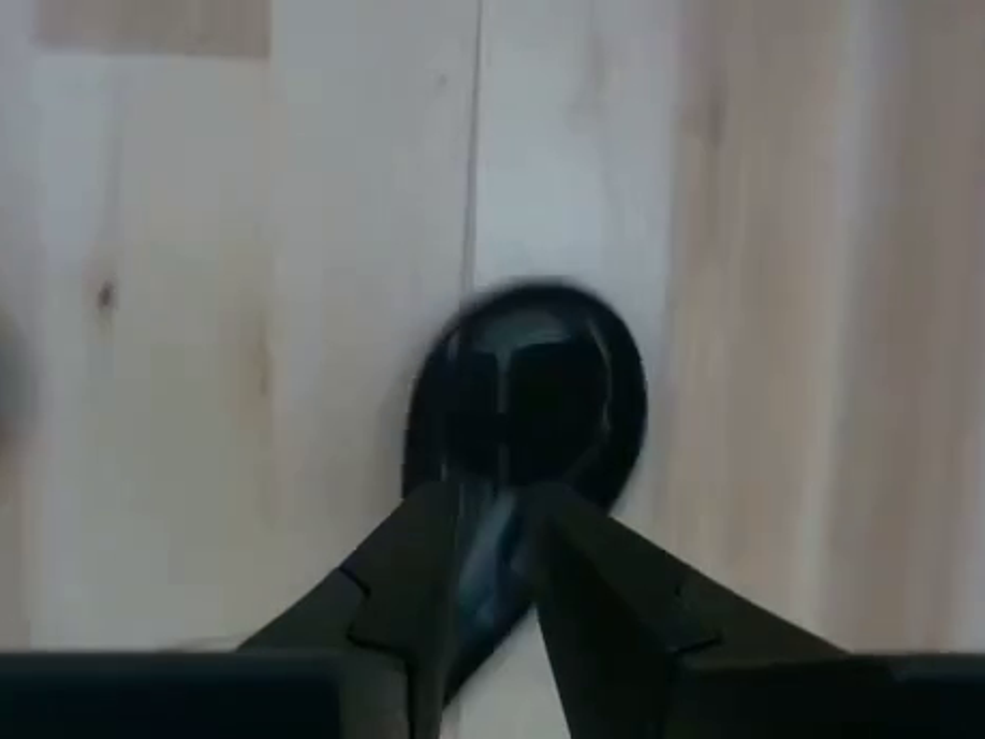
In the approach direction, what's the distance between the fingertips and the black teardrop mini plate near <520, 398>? 4.1 centimetres
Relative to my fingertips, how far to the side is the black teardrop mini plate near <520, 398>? 0.9 centimetres to the right
